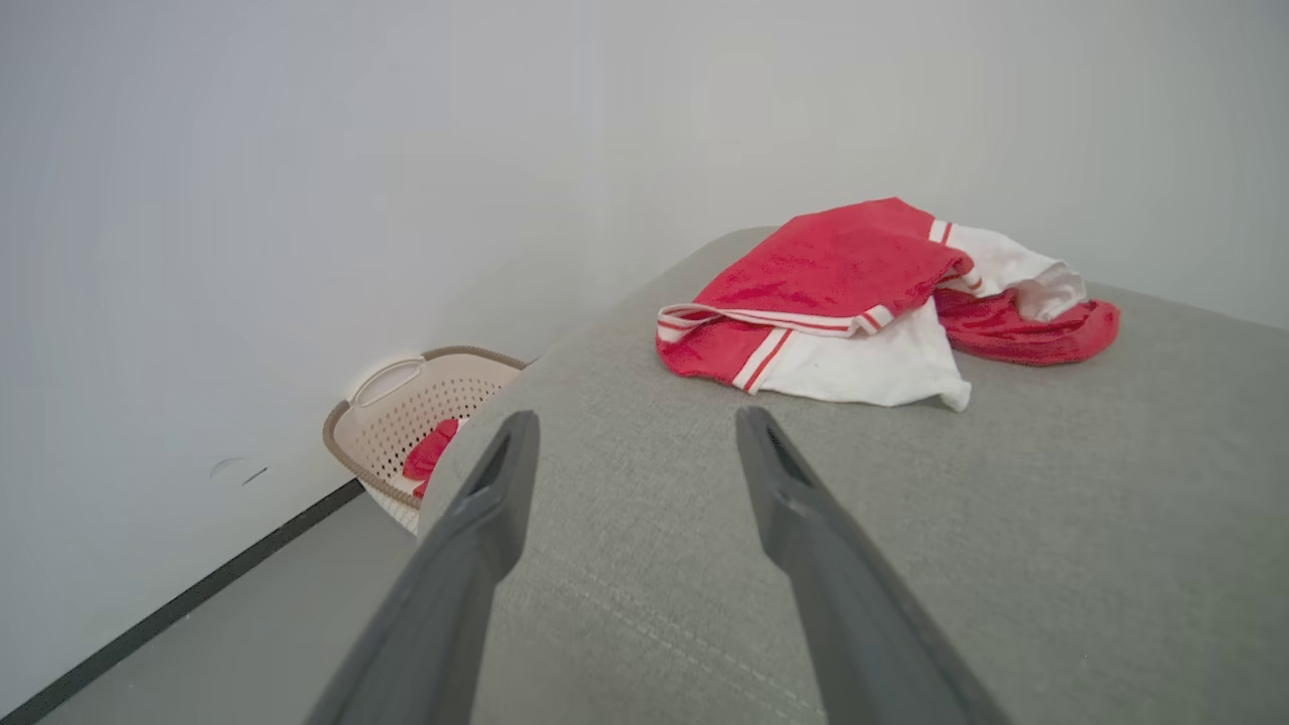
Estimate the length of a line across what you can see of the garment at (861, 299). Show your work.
True span ≈ 27.8 cm
Endpoints: (707, 286), (1117, 321)
Span in pixels = √((1117 - 707)² + (321 - 286)²) = 411 px
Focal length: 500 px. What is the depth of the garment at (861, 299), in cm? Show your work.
Distance from the camera = focal length · true span / span in pixels = 500 · 27.8 / 411 = 33.8 cm
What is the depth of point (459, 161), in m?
0.74
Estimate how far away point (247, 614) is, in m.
0.71
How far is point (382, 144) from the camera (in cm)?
64.8
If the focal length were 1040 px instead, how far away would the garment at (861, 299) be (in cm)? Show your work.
Distance from the camera = focal length · true span / span in pixels = 1040 · 27.8 / 411 = 70.3 cm
